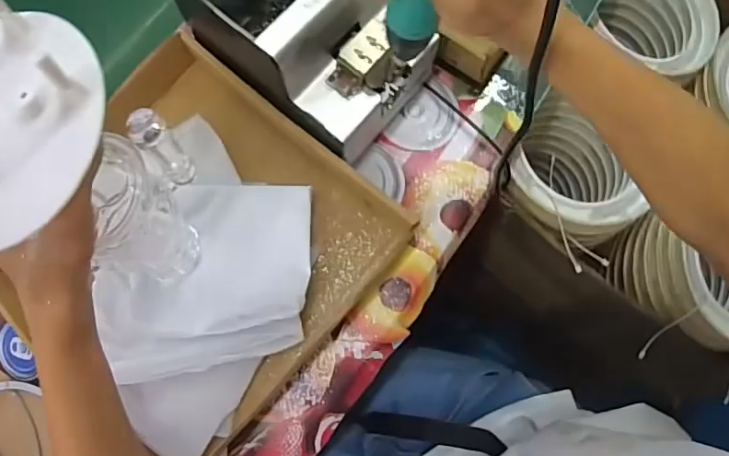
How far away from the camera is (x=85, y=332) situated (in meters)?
0.265

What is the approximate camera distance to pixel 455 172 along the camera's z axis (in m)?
0.501

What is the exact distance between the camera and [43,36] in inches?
7.79

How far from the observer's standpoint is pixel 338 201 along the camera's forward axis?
489mm

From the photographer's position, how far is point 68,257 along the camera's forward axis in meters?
0.242

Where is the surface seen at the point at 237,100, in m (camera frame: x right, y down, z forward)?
(-0.119, -0.117, 0.511)

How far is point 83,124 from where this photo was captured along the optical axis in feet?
0.619

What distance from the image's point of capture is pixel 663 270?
0.556m

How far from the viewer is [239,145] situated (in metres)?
0.505

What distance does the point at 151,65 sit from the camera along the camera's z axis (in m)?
0.460
